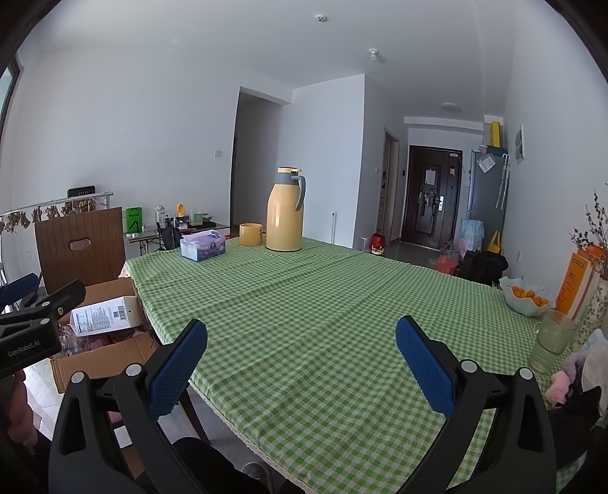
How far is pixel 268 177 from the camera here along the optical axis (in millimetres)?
4037

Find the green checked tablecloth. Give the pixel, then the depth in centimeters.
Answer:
(323,304), 50.2 centimeters

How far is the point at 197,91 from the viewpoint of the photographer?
7.316ft

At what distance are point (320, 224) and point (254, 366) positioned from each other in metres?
3.265

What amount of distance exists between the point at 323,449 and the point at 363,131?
3283 millimetres

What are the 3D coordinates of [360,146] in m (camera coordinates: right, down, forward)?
(0.769, -1.399, 2.847)

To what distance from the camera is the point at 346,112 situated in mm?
2844

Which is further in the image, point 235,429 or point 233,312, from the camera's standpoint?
point 233,312

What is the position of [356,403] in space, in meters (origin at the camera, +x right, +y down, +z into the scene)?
(0.068, 0.191, 0.244)

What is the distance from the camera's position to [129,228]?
2.021 metres

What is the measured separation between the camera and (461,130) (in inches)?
134.05

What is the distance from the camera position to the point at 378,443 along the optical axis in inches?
7.19

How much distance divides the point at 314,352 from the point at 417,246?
4.816 metres

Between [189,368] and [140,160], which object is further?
[140,160]

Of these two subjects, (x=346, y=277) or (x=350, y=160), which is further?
(x=350, y=160)

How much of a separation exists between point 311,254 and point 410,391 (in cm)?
64.8

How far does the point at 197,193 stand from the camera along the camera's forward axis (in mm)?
2712

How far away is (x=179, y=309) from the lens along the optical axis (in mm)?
420

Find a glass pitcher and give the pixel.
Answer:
[551, 340]
